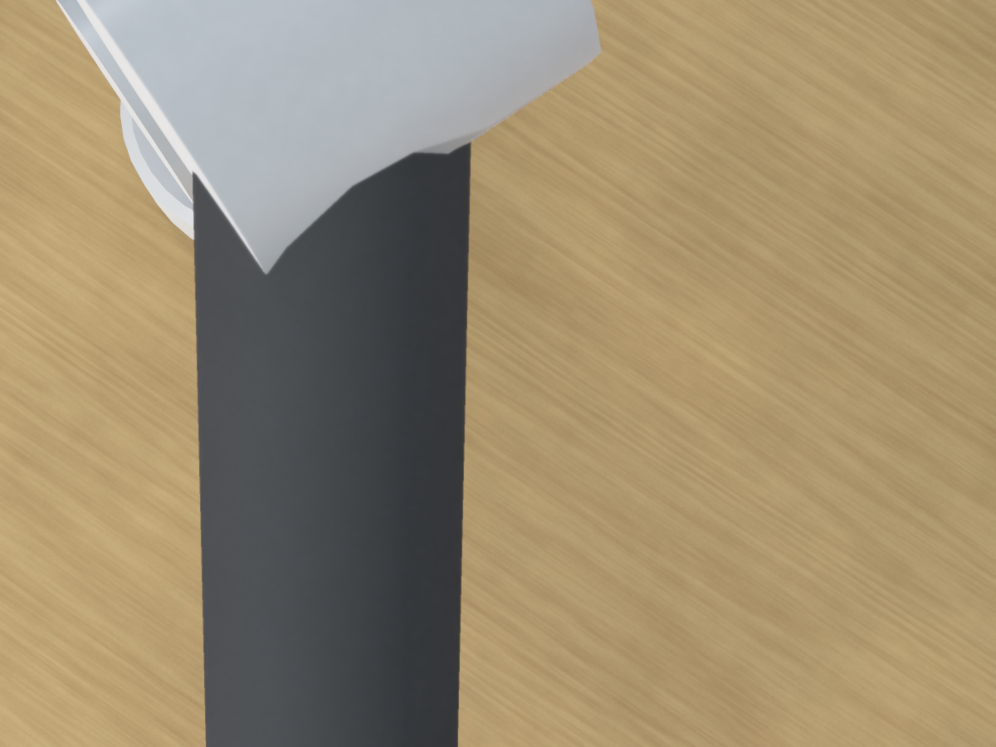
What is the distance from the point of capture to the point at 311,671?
0.409m

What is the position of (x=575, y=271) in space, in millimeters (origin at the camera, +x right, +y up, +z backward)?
(26, 34, -678)

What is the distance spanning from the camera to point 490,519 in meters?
0.663

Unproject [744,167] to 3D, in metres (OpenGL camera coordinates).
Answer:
(0.084, 0.070, -0.684)

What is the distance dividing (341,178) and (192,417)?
1.019 ft

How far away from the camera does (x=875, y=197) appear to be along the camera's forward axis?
0.682m

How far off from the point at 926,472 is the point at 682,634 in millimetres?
97

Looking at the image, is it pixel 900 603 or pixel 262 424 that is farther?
pixel 900 603

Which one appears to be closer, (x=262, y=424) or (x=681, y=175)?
(x=262, y=424)

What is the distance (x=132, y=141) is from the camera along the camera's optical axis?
652 millimetres

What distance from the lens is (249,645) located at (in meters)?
0.412

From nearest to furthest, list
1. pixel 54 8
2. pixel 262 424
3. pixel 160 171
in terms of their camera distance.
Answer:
pixel 262 424, pixel 160 171, pixel 54 8

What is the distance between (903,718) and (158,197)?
0.966 feet

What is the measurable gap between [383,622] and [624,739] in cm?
25.9

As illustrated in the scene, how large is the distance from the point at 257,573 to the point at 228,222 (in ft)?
0.237

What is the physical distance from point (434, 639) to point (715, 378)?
10.68 inches

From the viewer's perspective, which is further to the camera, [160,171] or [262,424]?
[160,171]

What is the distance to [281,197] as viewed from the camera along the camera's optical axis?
1.207ft

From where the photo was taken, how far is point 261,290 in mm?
386

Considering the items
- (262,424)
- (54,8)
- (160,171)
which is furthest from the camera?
(54,8)

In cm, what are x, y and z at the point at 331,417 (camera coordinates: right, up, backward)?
(-3.2, -0.8, -39.1)

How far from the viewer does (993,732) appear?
65.1 centimetres

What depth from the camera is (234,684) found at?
0.417 meters
